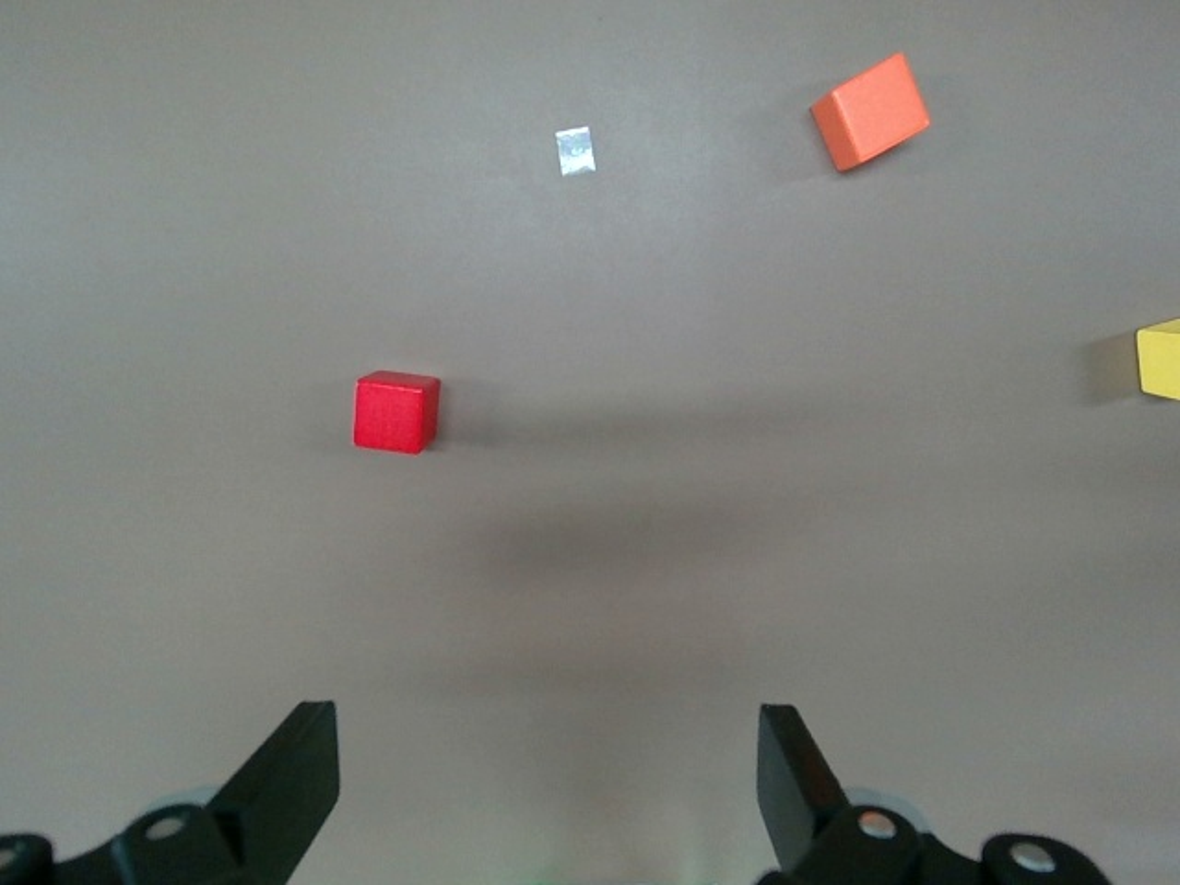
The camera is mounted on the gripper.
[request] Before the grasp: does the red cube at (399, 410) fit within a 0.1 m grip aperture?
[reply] Yes
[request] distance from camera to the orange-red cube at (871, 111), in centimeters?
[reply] 45.0 cm
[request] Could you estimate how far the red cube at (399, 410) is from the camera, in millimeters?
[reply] 507 mm
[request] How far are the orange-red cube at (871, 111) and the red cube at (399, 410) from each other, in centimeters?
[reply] 37.0 cm
